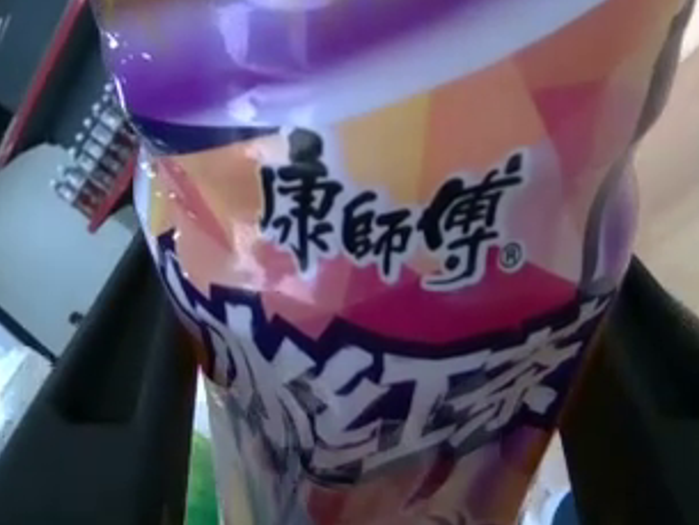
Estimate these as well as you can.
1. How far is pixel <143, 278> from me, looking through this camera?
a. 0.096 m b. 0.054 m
a.
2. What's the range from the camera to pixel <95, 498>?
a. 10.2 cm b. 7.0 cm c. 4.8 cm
b.
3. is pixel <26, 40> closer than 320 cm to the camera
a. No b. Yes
b.
